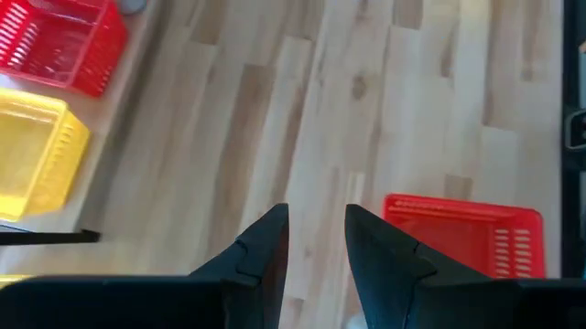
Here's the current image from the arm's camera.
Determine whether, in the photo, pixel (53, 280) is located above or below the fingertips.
Pixel (53, 280) appears below the fingertips in the photo.
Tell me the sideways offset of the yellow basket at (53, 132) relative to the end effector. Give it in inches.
Close to 9.0 in to the left.
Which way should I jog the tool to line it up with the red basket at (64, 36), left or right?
The answer is left.
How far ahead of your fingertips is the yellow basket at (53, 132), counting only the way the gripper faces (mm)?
163 mm in the pointing direction.
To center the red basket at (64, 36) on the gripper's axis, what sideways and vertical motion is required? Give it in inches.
You'd move 11.9 in to the left and 3.3 in up.
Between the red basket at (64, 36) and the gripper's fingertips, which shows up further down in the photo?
The gripper's fingertips are further down in the photo.
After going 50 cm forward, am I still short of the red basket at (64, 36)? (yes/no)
no
